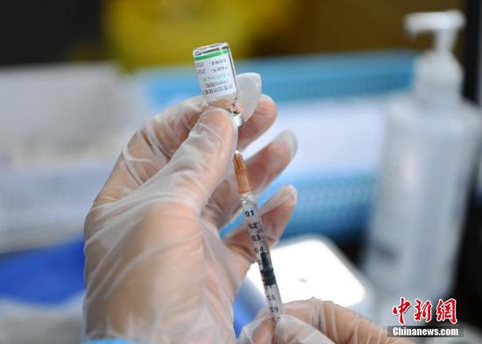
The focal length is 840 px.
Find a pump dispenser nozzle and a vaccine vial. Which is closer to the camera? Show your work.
Pump dispenser nozzle: at (437, 60), depth ~ 53.0 cm
Vaccine vial: at (217, 77), depth ~ 37.4 cm
Depths: 37.4 < 53.0
Closer to the camera: vaccine vial
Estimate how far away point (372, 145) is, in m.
0.687
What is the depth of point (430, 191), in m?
0.550
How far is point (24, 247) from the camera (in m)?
0.635
